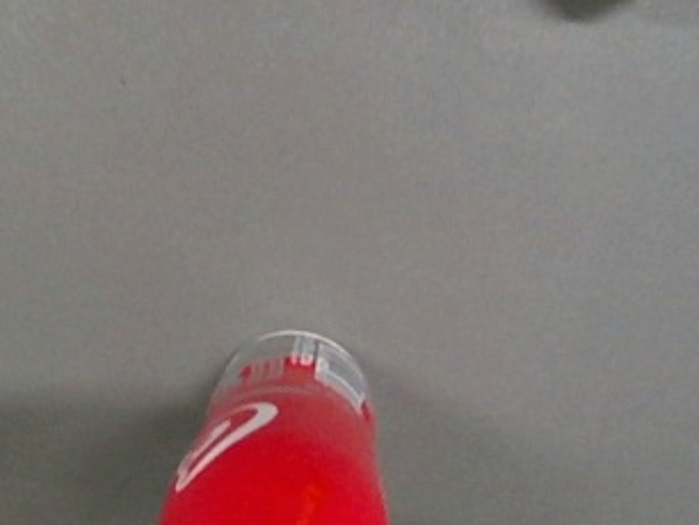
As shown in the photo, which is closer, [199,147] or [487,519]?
[199,147]

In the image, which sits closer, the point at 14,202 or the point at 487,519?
the point at 14,202

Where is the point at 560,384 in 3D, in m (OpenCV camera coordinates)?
(0.071, 0.042, 0.304)

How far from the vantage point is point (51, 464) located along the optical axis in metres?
0.30

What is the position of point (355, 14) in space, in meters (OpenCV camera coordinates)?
(0.001, -0.079, 0.284)

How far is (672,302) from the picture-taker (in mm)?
302

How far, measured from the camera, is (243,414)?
0.21 meters

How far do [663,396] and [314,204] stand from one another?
13.5cm

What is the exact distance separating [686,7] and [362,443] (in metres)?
0.18

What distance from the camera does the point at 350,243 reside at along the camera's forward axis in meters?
0.29

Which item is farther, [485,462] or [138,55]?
[485,462]

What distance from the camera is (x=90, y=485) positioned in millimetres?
299

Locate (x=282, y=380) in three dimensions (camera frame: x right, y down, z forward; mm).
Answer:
(-19, 32, 238)

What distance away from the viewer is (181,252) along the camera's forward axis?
0.29 metres

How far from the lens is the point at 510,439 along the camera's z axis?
0.31 meters

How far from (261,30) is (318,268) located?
0.259 ft

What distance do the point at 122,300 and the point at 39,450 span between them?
0.202 ft

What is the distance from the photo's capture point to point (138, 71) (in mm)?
282

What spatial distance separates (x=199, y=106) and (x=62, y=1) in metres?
0.06

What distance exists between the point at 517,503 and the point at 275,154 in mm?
146

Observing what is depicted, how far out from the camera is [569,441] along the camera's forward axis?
0.31 metres
